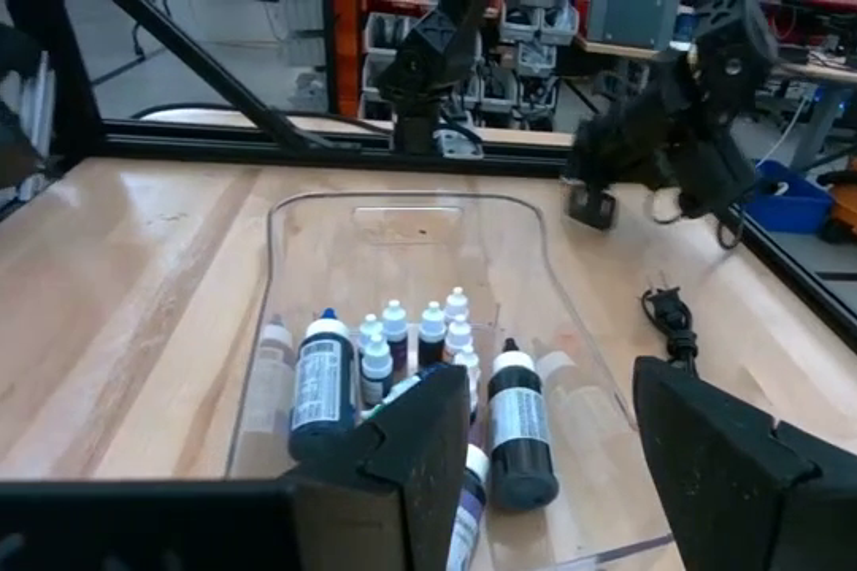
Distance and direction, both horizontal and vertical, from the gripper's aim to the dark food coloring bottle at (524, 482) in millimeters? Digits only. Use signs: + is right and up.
[-1, -118]
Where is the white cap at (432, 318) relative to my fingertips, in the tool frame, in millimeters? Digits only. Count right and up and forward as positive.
[-56, -75, 203]
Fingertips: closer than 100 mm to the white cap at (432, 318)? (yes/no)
no
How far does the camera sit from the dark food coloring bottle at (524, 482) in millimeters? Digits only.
247
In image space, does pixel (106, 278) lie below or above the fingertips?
above
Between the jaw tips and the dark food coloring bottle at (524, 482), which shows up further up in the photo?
the jaw tips
